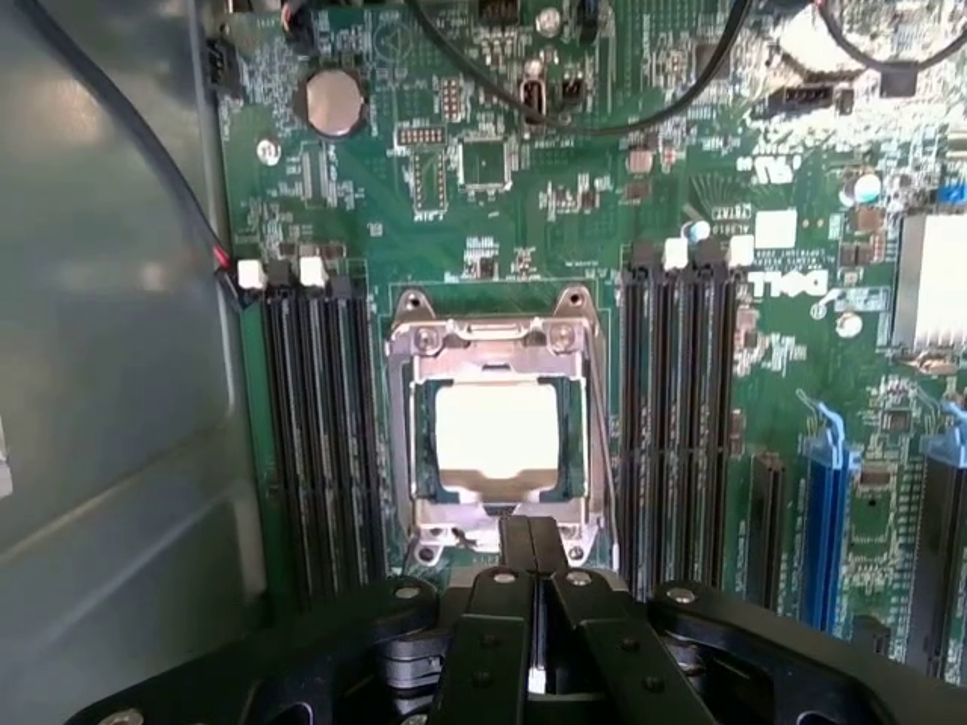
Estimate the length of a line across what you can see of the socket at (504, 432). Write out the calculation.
Actual size ~ 7.7 cm
Endpoints: (392, 440), (606, 426)
Apparent size = sqrt((606 - 392)**2 + (440 - 426)**2) = 214 px
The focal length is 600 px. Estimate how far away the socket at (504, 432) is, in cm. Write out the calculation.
Depth = focal length * actual size / apparent size = 600 * 7.7 / 214 = 21.6 cm
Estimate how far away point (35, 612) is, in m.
0.125
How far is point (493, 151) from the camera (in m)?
0.199
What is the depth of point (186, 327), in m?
0.186
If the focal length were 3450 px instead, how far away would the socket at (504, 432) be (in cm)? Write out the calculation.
Depth = focal length * actual size / apparent size = 3450 * 7.7 / 214 = 124.1 cm
